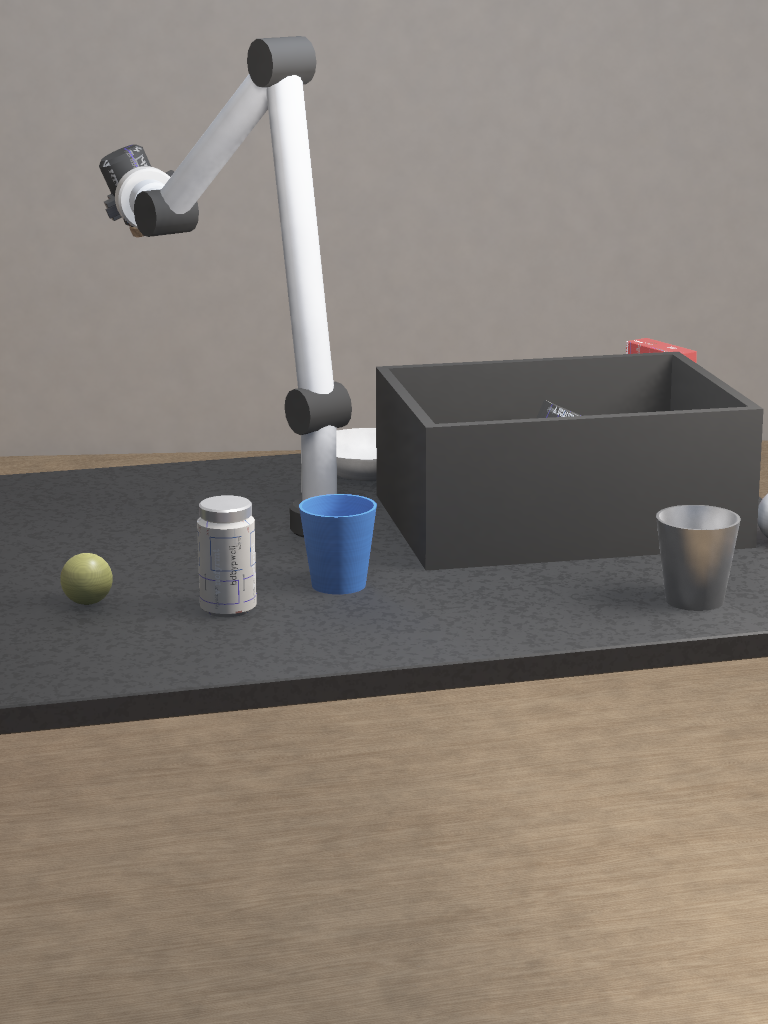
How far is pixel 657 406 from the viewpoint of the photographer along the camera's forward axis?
2.656m

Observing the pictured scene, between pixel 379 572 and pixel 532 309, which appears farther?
pixel 532 309

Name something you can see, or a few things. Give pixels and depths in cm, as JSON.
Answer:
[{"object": "cup", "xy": [696, 554], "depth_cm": 219.1}, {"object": "jar", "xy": [226, 556], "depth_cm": 218.1}]

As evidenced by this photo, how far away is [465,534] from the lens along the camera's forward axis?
7.701 ft

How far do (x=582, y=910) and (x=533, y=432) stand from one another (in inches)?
42.65

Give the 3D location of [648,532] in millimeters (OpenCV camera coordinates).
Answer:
(309, 24, 2391)

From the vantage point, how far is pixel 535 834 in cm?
338.7

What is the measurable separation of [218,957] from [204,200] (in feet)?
9.239

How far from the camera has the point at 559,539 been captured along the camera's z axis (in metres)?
2.372

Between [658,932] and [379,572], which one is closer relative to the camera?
[379,572]

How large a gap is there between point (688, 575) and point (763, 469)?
129.55 inches

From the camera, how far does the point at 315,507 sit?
2.306 m

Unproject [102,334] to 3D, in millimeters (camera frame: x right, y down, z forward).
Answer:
(-755, -476, 5488)

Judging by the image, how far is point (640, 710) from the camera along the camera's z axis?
152.80 inches

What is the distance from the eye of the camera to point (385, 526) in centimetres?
250.8

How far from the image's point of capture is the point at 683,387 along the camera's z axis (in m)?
2.604

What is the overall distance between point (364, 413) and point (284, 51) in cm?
326.2

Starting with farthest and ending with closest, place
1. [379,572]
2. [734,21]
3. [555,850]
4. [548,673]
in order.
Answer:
[734,21]
[555,850]
[379,572]
[548,673]
